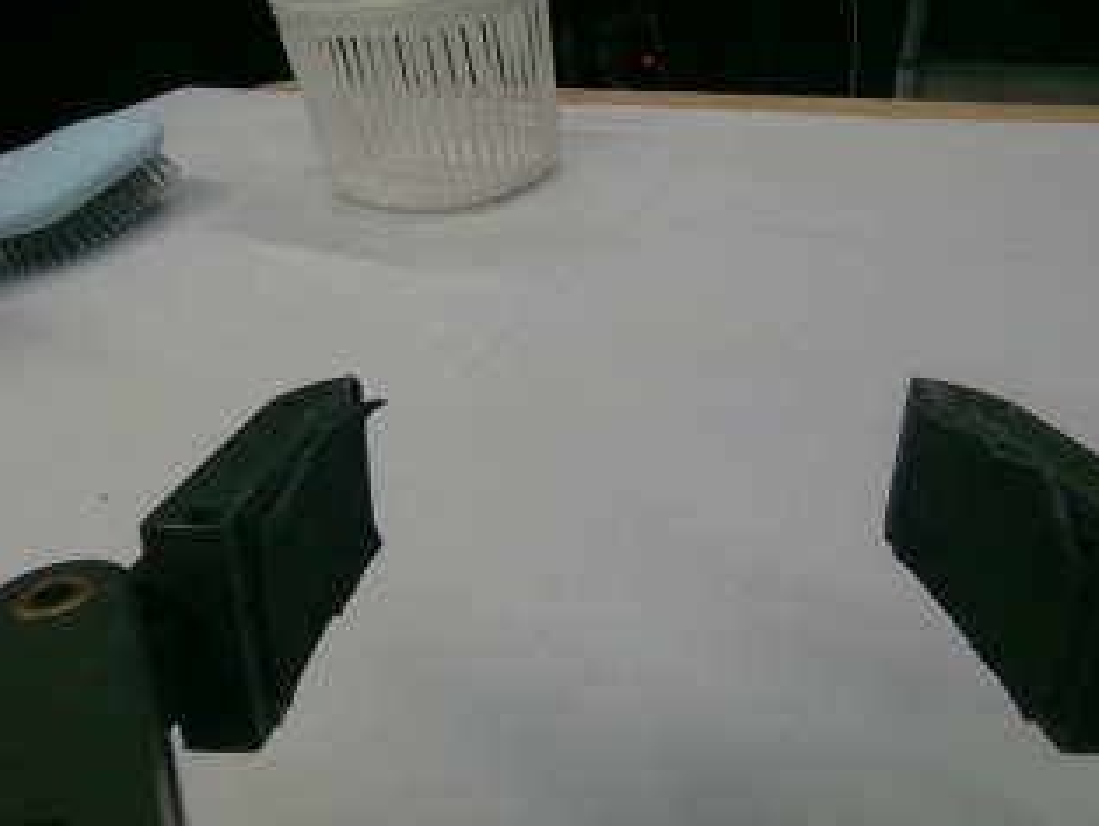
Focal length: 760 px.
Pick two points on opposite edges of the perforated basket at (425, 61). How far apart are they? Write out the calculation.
Physical span ≈ 11.7 cm
Edge pixels: (306, 98), (554, 98)
Span in the image = 554 − 306 = 248 px
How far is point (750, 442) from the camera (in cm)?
20.9
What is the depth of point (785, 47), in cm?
163.9
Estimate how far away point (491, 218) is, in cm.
35.6
